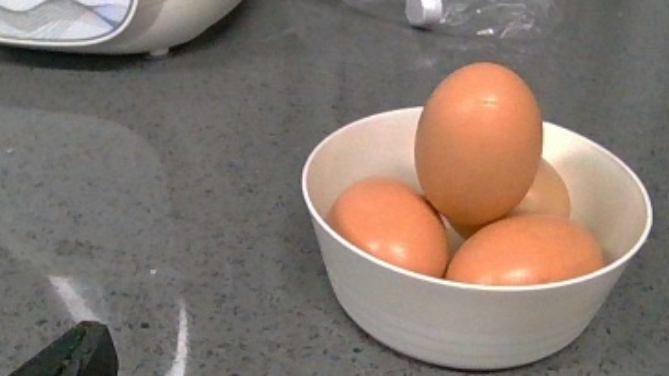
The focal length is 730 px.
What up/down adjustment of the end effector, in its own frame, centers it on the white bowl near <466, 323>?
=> You'd move 0.075 m down.
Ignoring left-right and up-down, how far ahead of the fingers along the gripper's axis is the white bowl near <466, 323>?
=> Around 0.090 m to go.
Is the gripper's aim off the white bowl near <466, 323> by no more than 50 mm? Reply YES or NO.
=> NO
